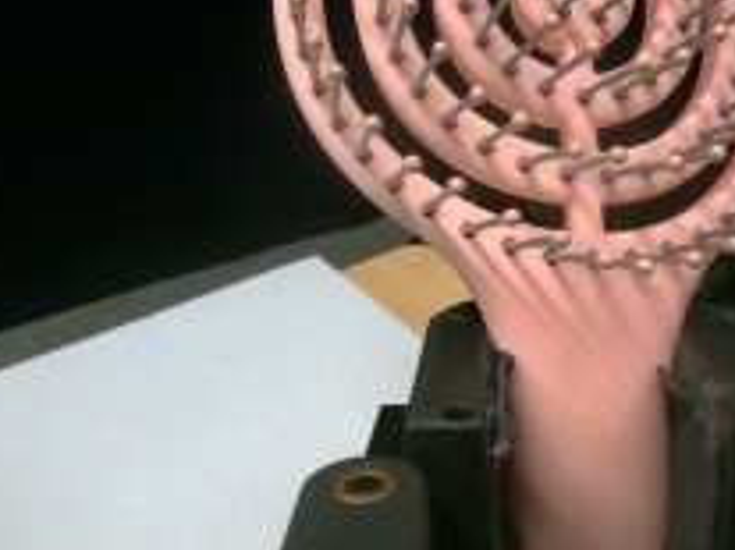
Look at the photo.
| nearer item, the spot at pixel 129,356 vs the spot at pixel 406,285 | the spot at pixel 129,356 |
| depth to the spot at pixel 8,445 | 0.427 m |
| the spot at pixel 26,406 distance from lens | 0.451 m |
